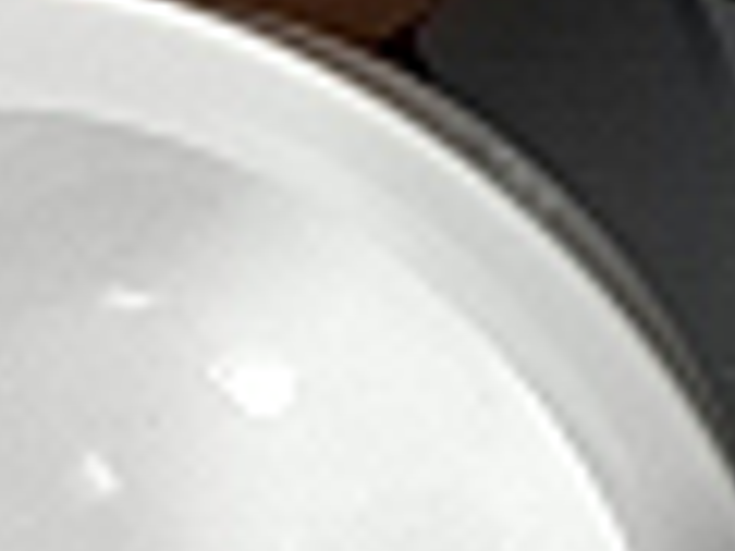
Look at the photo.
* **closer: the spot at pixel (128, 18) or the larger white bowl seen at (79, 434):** the spot at pixel (128, 18)
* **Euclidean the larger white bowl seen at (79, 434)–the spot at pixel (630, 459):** 9 cm
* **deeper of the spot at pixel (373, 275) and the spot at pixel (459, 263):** the spot at pixel (373, 275)
